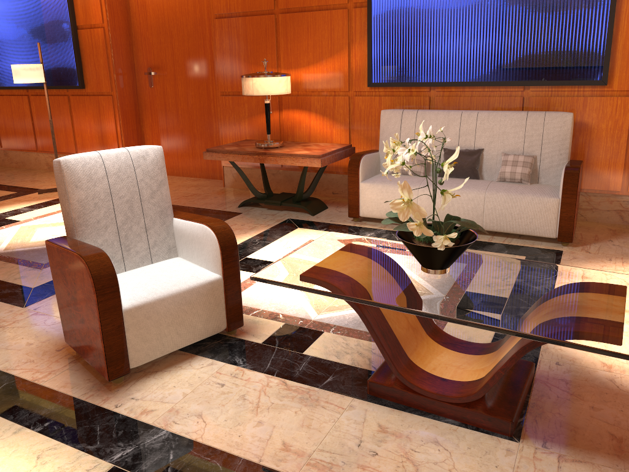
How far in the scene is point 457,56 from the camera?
469 cm

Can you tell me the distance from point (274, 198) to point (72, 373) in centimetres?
295

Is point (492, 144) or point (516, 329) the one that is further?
point (492, 144)

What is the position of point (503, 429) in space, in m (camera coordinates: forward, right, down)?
(2.03, 0.70, 0.80)

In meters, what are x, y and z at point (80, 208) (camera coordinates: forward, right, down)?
(2.60, -1.12, -0.03)

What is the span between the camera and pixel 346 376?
8.02ft

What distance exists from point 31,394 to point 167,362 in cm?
59

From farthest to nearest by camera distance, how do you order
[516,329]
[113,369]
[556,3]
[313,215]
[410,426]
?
[313,215]
[556,3]
[113,369]
[410,426]
[516,329]

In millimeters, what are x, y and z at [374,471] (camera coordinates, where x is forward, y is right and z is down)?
(1872, 206, 883)

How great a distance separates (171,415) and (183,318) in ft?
1.60

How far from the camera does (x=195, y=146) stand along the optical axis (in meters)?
6.79

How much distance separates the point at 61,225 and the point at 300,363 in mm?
3344

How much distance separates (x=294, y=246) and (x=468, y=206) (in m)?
1.40

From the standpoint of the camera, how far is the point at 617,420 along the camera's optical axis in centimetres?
210

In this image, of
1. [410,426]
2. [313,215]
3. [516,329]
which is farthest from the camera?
[313,215]

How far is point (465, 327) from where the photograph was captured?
112 inches

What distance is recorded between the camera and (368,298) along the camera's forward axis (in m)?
2.06

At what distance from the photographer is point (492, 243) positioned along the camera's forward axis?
4153 millimetres

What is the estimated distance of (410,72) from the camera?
16.1ft

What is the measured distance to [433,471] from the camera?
6.12 ft

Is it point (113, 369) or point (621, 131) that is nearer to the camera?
point (113, 369)

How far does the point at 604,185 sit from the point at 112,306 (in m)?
3.93

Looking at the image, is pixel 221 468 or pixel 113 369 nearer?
pixel 221 468
